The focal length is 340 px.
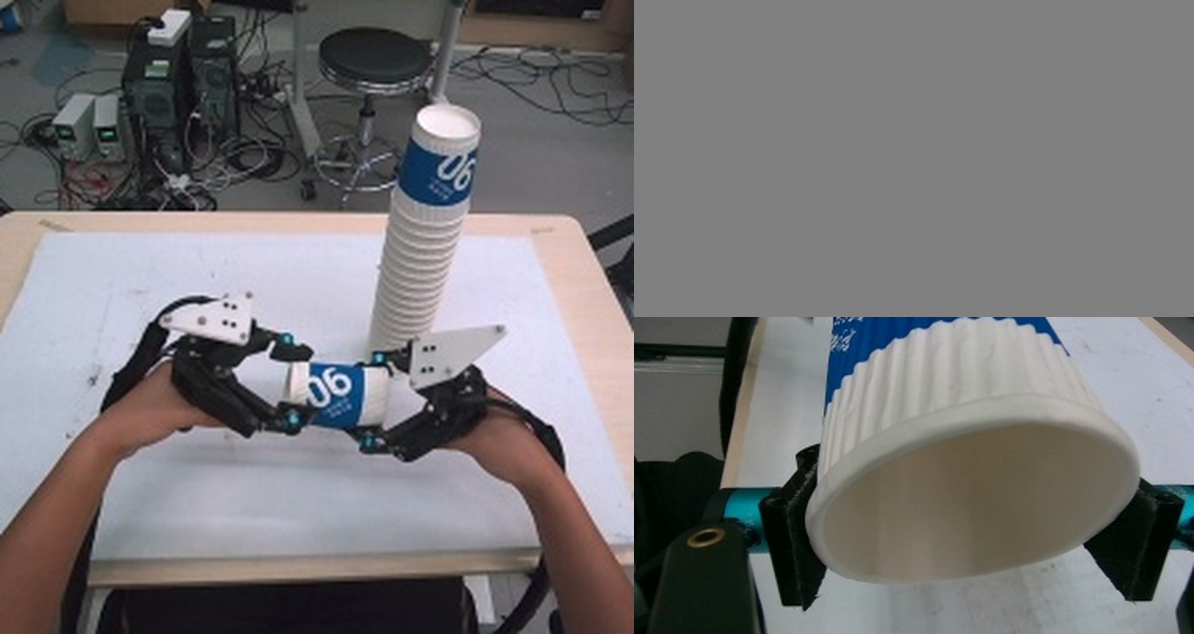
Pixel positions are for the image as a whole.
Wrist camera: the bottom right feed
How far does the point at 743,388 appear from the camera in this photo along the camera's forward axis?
31.0 centimetres

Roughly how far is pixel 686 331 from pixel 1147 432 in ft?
5.967

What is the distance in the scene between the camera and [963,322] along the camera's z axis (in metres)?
0.076

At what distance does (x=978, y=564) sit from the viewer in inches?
4.60

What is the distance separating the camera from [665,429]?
1.188 metres

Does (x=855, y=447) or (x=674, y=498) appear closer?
(x=855, y=447)

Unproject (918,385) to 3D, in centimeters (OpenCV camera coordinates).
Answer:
(0.1, -1.7, 6.6)

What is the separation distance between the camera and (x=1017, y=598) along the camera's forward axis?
0.681 feet

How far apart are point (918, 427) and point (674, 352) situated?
5.694 ft

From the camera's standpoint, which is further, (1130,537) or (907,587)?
(907,587)

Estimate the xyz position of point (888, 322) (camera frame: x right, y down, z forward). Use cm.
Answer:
(-0.6, -3.7, 8.4)

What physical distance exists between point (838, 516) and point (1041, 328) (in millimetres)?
66

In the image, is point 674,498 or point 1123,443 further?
point 674,498

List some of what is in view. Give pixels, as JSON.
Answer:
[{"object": "cup", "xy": [963, 473]}]

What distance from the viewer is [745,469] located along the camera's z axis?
25.2 cm

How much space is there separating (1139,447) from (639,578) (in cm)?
36.1

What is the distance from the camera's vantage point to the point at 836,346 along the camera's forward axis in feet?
0.314

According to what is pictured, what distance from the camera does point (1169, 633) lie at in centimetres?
20.1
